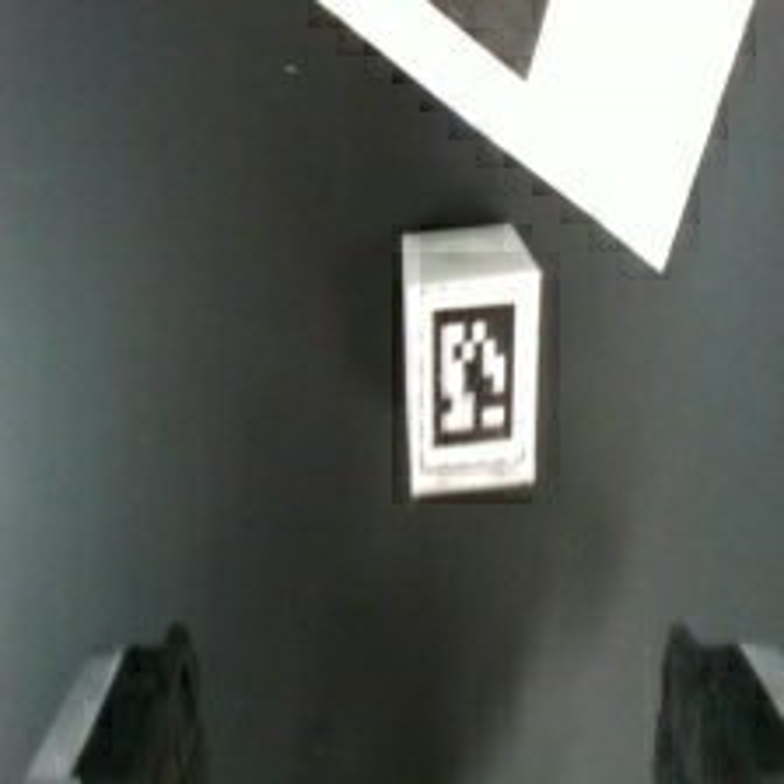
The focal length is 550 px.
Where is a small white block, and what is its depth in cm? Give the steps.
Position in the image: (470, 295)
Edge pixels: (406, 361), (535, 358)
Size in pixels = √((535 − 406)² + (361 − 358)²) = 129 px
Real size ≈ 3.1 cm
Depth = focal length × real size / size in pixels = 550 × 3.1 / 129 = 13.2 cm
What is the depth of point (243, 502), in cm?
17.0
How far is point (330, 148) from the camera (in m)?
0.150
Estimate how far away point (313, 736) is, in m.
0.188
